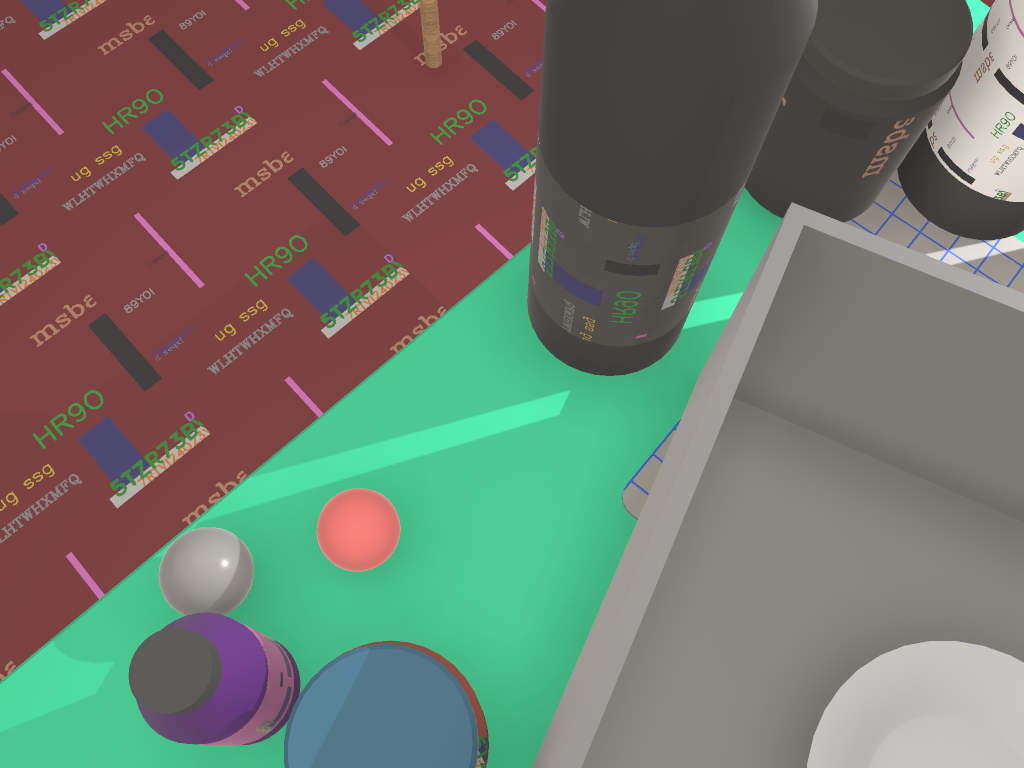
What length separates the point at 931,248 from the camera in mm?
537

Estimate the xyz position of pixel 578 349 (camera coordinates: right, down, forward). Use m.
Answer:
(0.034, -0.018, 0.486)

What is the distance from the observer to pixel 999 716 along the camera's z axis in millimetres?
439

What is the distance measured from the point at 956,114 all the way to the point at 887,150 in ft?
0.16

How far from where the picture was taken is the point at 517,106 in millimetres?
1564

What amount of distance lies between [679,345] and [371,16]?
51.56 inches

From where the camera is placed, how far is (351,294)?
1.44 metres

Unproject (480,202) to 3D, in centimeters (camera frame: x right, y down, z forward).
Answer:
(-5.0, -28.6, 149.7)

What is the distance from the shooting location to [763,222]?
54.5 cm

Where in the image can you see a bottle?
[213, 682]

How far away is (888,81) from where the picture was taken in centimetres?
42.6

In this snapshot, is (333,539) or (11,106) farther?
(11,106)

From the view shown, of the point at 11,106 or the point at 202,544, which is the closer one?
the point at 202,544

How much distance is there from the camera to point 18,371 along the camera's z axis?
138.3cm

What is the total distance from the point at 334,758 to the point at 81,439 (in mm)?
1148

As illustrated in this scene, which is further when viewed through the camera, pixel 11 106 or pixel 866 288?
pixel 11 106

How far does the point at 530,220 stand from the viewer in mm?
1486
